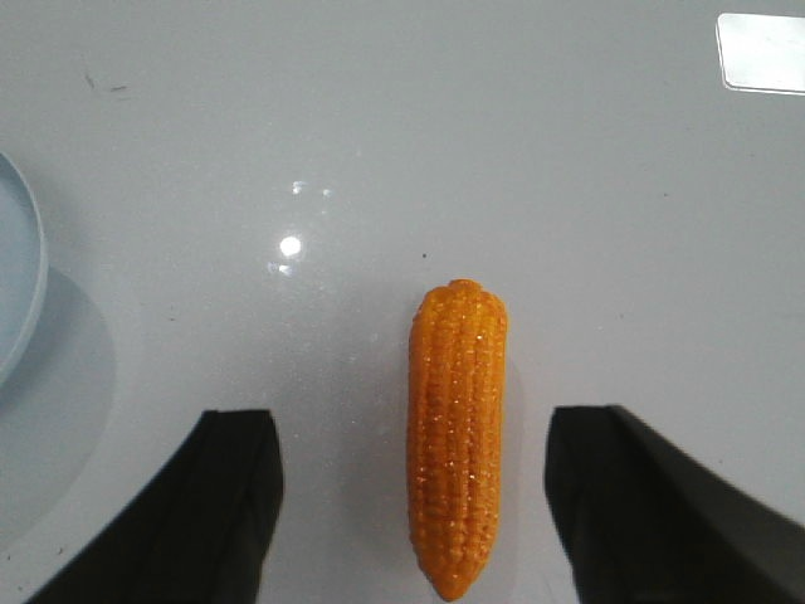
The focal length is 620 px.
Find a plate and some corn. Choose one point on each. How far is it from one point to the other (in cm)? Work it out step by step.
Plate: at (23, 254), depth ~ 35.2 cm
Corn: at (457, 346), depth ~ 27.5 cm
Offset in the image plane ~ 24.1 cm
Depth offset = 35.2 - 27.5 = 7.7 cm
Distance = sqrt(offset in the image plane**2 + depth offset**2) = sqrt(24.1**2 + 7.7**2) = 25.3 cm
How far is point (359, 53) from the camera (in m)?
0.418
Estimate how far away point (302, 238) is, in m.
0.354
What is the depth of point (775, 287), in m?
0.334
